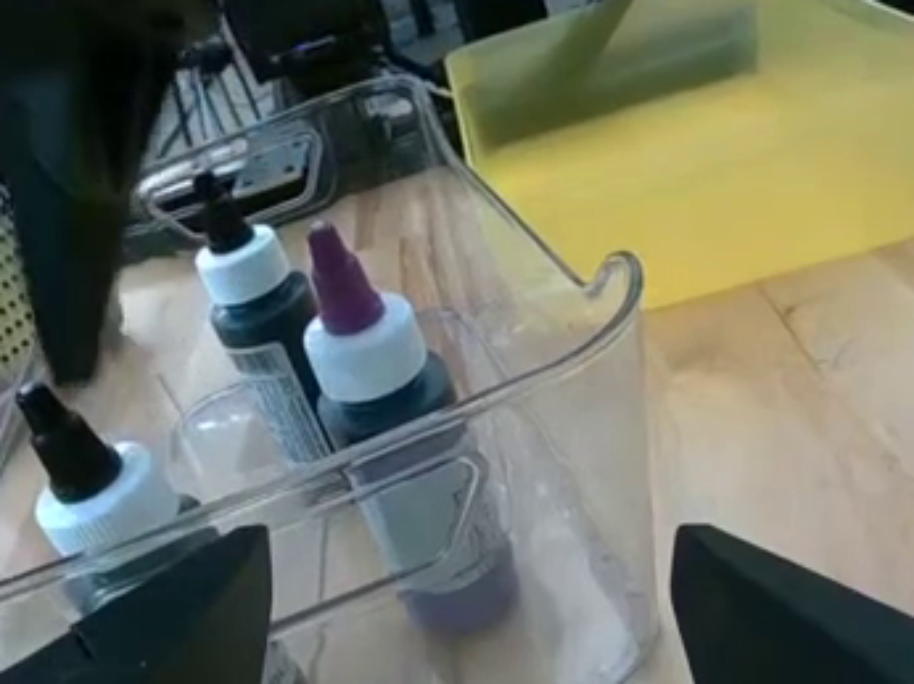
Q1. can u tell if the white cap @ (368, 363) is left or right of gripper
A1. Left.

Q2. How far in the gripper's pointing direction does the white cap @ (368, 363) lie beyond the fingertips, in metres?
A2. 0.092 metres.

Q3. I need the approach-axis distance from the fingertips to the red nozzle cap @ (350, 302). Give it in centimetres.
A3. 9.6 centimetres.

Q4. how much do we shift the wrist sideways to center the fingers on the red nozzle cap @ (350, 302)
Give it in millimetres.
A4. Left 22 millimetres.

